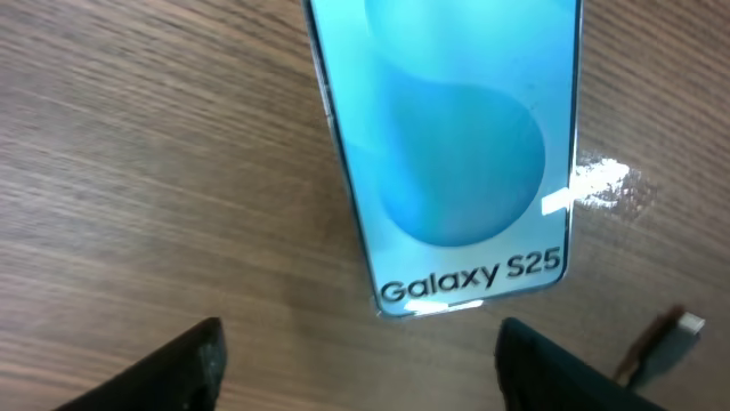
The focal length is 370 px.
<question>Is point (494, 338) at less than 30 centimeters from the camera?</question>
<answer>Yep</answer>
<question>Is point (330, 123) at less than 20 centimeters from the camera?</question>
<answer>Yep</answer>
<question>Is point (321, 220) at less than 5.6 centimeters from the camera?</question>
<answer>Nope</answer>
